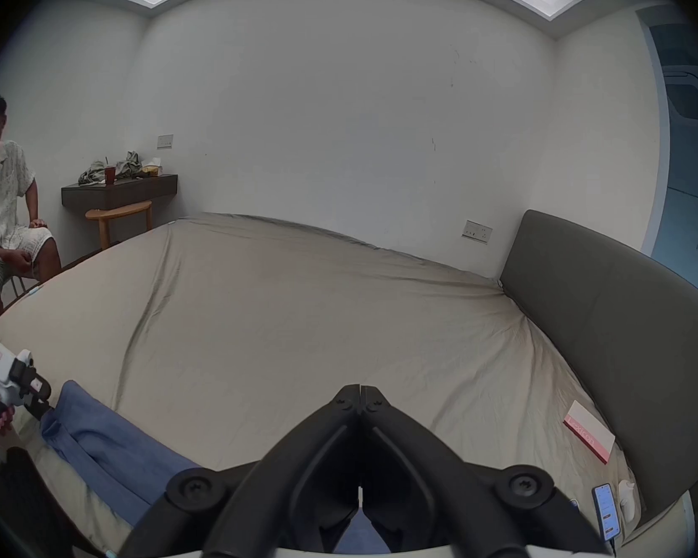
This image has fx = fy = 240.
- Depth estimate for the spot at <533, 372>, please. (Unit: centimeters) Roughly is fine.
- 57 cm.
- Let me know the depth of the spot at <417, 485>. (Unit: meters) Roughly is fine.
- 0.05 m.
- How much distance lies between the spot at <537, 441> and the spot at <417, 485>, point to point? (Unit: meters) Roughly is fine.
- 0.59 m.
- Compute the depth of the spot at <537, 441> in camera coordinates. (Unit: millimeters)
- 343 mm.
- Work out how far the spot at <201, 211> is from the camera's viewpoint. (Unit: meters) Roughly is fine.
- 1.43 m.
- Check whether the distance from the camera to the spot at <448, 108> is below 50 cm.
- No.
